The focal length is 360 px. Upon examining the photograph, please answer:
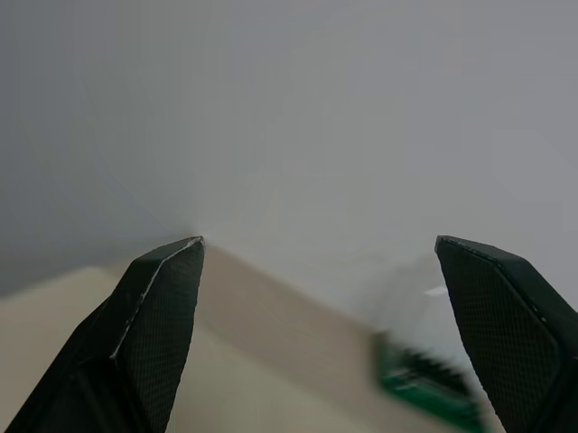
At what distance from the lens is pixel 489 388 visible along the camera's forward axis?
0.074 m

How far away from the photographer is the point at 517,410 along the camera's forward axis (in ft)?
0.215

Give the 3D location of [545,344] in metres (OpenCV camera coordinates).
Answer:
(0.043, 0.021, 0.059)

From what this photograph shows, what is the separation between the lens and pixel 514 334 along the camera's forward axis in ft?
0.218

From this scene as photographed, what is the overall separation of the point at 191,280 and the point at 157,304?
0.078 feet

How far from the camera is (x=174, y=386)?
76 mm

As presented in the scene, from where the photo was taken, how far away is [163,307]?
0.072 meters

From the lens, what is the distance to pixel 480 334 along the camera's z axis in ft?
0.255

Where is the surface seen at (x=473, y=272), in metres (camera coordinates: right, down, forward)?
(0.042, 0.013, 0.081)

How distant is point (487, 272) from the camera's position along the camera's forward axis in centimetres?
7.5

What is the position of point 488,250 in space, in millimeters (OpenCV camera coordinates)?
(46, 7, 82)

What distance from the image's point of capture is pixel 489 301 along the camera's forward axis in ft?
0.243

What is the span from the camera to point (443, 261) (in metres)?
0.099

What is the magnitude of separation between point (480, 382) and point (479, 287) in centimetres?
2.1
